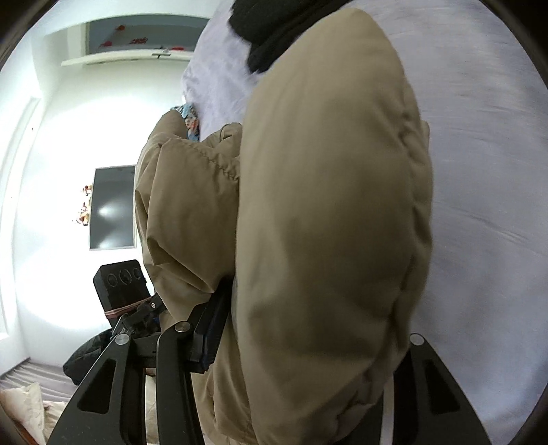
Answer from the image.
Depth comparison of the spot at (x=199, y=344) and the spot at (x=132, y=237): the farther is the spot at (x=132, y=237).
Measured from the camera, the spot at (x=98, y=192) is 4.1 feet away.
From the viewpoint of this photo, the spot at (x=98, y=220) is 4.0 feet away.
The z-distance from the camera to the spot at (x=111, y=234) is 4.1 feet.
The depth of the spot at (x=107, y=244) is 4.1 feet.
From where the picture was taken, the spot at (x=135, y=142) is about 4.6 feet away.
